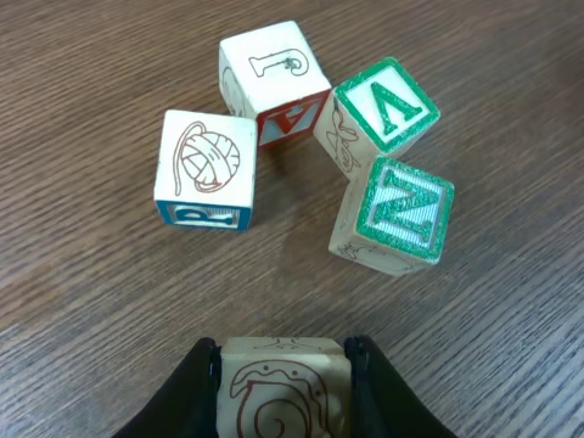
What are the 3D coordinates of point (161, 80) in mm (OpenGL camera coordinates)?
(-53, 55, -157)

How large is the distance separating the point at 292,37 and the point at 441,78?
8.2 cm

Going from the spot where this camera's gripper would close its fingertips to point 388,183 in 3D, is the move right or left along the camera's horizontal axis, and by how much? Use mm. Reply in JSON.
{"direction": "right", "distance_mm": 34}

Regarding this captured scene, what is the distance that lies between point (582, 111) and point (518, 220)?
73mm

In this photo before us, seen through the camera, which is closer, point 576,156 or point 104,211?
point 104,211

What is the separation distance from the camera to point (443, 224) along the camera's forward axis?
12.8 cm

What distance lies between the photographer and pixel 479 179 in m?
0.171

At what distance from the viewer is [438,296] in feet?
0.504

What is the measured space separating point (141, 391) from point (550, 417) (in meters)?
0.149

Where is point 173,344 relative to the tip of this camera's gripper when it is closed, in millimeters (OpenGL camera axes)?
(-37, -8, -37)

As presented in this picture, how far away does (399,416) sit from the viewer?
2.36 inches

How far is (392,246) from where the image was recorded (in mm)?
123

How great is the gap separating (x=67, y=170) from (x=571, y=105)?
22.6 centimetres

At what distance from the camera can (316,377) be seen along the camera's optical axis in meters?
0.087

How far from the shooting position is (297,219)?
15.2 centimetres

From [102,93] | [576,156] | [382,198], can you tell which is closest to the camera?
[382,198]

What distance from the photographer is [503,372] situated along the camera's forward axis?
0.150 m

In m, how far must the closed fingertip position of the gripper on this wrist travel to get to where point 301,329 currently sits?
0.046

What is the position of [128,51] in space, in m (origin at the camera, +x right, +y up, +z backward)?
(-0.066, 0.068, -0.158)

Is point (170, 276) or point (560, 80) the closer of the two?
point (170, 276)

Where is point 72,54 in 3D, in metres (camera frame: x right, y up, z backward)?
(-0.087, 0.065, -0.154)

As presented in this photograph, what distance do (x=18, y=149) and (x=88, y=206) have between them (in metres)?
0.034

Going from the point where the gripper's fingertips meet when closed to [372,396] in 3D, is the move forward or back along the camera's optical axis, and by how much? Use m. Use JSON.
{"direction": "back", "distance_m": 0.025}

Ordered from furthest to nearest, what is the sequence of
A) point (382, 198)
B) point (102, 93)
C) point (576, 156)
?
point (576, 156) → point (102, 93) → point (382, 198)

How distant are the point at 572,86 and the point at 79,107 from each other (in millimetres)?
225

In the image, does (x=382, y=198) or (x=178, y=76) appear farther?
(x=178, y=76)

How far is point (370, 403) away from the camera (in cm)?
7.2
